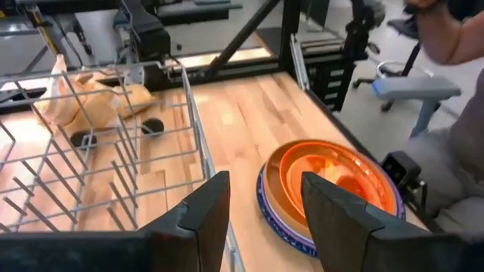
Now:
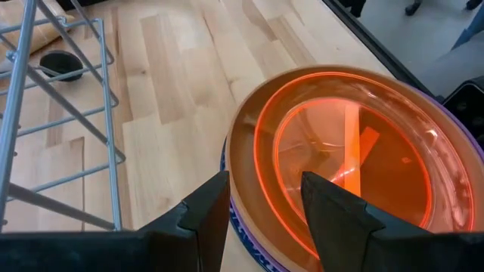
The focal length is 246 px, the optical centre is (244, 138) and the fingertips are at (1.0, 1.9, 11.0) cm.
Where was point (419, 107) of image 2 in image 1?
[364, 164]
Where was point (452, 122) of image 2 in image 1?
[382, 173]
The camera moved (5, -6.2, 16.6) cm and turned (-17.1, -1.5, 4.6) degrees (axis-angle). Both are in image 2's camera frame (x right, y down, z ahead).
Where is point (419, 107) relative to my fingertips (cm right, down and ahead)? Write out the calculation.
Same point in image 1: (364, 164)
Lens distortion: small
With the camera's turn undone = (364, 164) rotated by (17.1, 1.5, -4.6) degrees = (373, 79)
Disparity in x = 373 − 419 = -46 px
Pixels from centre = 373 − 244 = 129 px
Depth = (focal length × move right − pixels from centre × move ahead) ÷ disparity = (246 × 5 − 129 × 16.6) ÷ (-46) = (1230 − 2141.4) ÷ (-46) = -911.4 ÷ (-46) = 19.8 cm
Right of the camera ≈ 14.3 cm
Down from the camera ≈ -2.5 cm
From the fingertips = (right, down, depth) − fingertips = (14.3, -2.5, 19.8) − (1.0, 1.9, 11.0) = (13.3, -4.4, 8.8) cm
Between the fingers? no
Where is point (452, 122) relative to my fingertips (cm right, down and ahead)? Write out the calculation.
Same point in image 1: (382, 173)
Lens distortion: small
With the camera's turn undone = (382, 173) rotated by (17.1, 1.5, -4.6) degrees = (391, 87)
Disparity in x = 391 − 452 = -61 px
Pixels from centre = 391 − 244 = 147 px
Depth = (focal length × move right − pixels from centre × move ahead) ÷ disparity = (246 × 5 − 147 × 16.6) ÷ (-61) = (1230 − 2440.2) ÷ (-61) = -1210.2 ÷ (-61) = 19.8 cm
Right of the camera ≈ 17.0 cm
Down from the camera ≈ -1.4 cm
From the fingertips = (right, down, depth) − fingertips = (17.0, -1.4, 19.8) − (1.0, 1.9, 11.0) = (16.0, -3.3, 8.8) cm
Between the fingers? no
